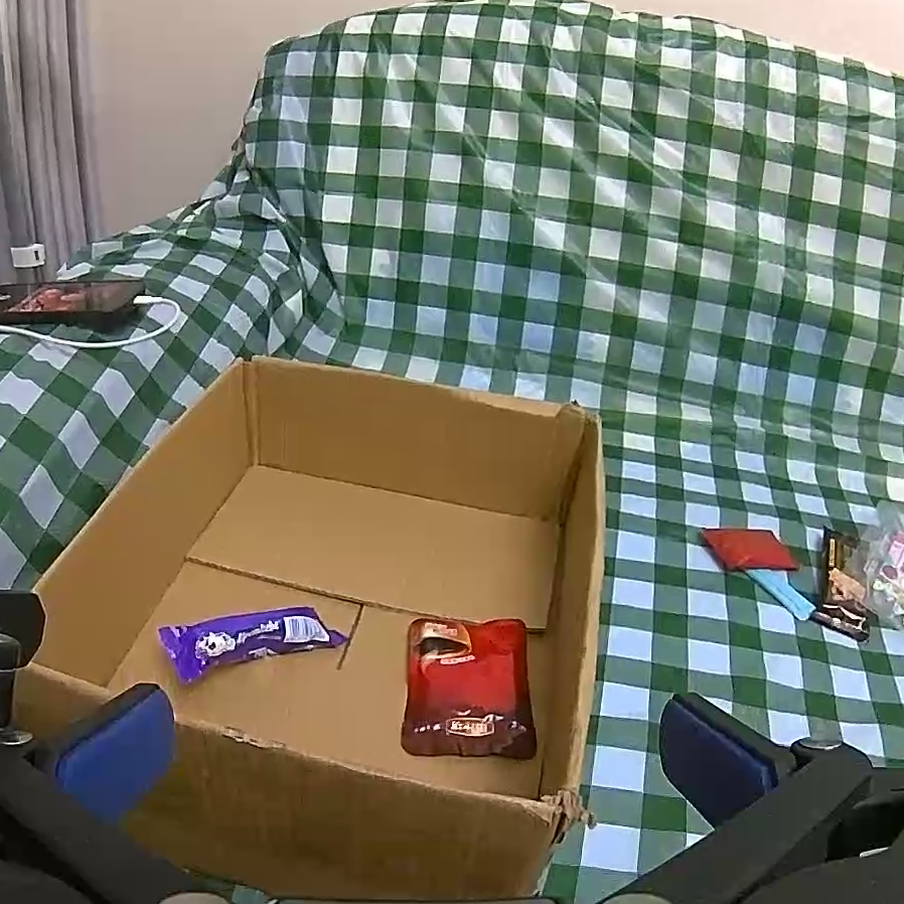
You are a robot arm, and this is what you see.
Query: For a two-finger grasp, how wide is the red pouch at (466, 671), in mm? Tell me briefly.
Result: A gripper closing on the red pouch at (466, 671) needs an opening of about 72 millimeters.
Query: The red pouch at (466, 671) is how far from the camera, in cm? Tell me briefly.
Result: The red pouch at (466, 671) lies at roughly 45 centimeters from the camera.
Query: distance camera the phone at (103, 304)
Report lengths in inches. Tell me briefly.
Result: The depth of the phone at (103, 304) is 22 inches.
